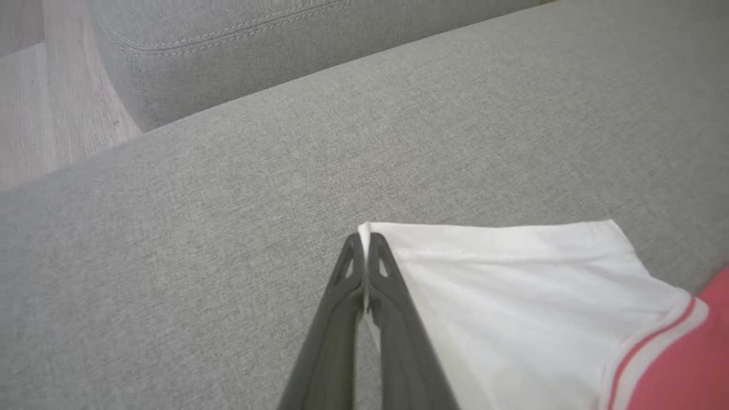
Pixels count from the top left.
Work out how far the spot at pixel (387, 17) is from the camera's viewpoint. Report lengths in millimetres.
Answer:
Approximately 290 millimetres
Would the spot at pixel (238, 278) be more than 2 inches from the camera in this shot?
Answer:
Yes
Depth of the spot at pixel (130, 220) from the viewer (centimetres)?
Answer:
Approximately 14.5 centimetres
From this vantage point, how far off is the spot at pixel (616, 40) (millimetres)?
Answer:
Approximately 211 millimetres
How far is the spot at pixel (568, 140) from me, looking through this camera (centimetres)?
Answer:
Approximately 16.7 centimetres
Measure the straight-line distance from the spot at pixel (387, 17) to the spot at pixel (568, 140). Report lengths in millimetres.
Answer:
Approximately 228 millimetres
